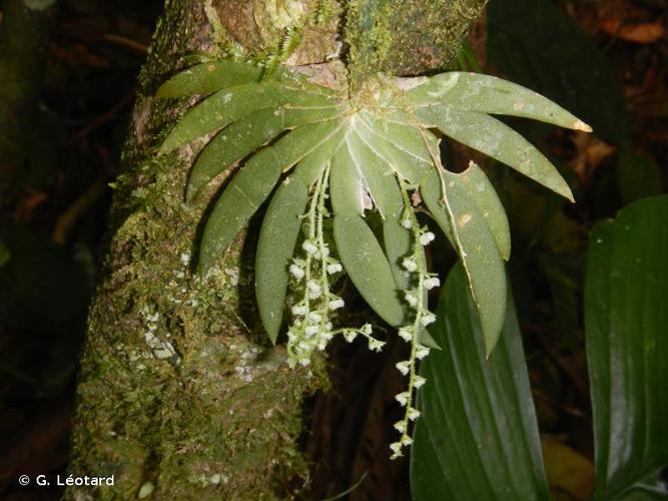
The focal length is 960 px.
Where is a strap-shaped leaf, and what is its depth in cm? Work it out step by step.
Position in the image: (285, 233)
Opposite edges: (271, 342), (340, 125)
Size in pixels = √((340 − 271)² + (342 − 125)²) = 228 px
Actual size ≈ 6.0 cm
Depth = focal length × actual size / size in pixels = 960 × 6.0 / 228 = 25.3 cm
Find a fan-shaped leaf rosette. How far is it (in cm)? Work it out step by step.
Position in the image: (359, 171)
Opposite edges: (160, 150), (569, 195)
Size in pixels = √((569 − 160)² + (195 − 150)²) = 411 px
Actual size ≈ 10.7 cm
Depth = focal length × actual size / size in pixels = 960 × 10.7 / 411 = 25.0 cm
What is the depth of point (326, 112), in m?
0.245
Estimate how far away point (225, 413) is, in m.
0.301
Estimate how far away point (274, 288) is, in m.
0.254
